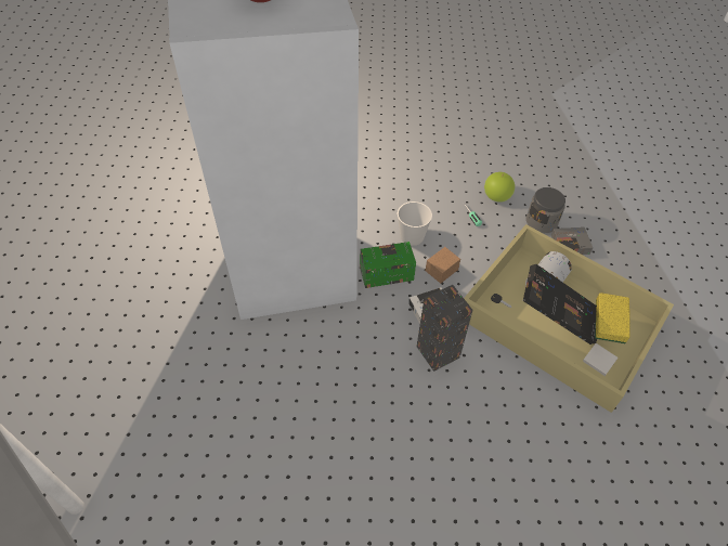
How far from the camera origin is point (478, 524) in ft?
3.829

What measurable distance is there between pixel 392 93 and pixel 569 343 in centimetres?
101.5

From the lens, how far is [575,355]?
4.570ft

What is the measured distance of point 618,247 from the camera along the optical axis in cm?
160.1

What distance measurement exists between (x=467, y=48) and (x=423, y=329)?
1259 millimetres

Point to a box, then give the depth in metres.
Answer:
(560, 303), 1.362 metres

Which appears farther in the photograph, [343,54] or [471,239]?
[471,239]

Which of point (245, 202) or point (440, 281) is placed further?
point (440, 281)

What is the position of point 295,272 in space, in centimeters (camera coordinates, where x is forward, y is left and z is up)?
(135.4, 14.8, 0.1)

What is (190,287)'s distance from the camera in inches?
59.18

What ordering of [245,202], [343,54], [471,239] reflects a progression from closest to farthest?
[343,54]
[245,202]
[471,239]

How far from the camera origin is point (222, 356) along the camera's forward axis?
1.388 meters

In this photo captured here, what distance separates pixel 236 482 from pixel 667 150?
1557 mm

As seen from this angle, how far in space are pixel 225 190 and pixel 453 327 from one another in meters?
0.516

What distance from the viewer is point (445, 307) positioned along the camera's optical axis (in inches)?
48.84

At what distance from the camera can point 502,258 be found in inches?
58.09

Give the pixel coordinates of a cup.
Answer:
(414, 218)

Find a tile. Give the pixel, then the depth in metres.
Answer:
(600, 359), 1.379 metres

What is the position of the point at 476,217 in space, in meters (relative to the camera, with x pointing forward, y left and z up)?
(1.632, -0.299, 0.149)

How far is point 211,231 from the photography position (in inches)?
63.52
